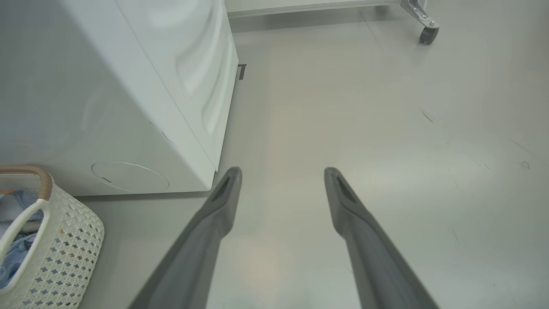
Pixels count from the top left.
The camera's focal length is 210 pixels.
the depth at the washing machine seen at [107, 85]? 20 centimetres
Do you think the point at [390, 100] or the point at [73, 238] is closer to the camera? The point at [73, 238]
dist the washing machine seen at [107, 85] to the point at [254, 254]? 30 centimetres
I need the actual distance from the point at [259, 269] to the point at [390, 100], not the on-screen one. 51 centimetres
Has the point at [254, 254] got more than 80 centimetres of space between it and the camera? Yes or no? No
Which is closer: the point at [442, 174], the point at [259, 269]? The point at [259, 269]
